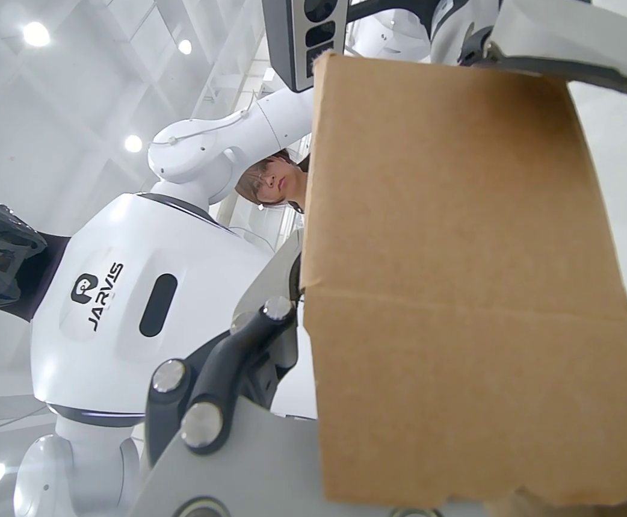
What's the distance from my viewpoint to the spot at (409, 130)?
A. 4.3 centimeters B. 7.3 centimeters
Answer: B. 7.3 centimeters
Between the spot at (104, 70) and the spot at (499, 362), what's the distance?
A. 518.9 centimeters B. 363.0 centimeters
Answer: A. 518.9 centimeters
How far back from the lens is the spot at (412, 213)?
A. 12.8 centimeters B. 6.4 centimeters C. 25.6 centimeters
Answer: B. 6.4 centimeters
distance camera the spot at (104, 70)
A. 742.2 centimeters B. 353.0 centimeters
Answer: B. 353.0 centimeters
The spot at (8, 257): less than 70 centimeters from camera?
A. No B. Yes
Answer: B. Yes
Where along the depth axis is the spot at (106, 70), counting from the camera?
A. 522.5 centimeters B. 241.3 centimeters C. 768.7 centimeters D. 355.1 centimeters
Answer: D. 355.1 centimeters
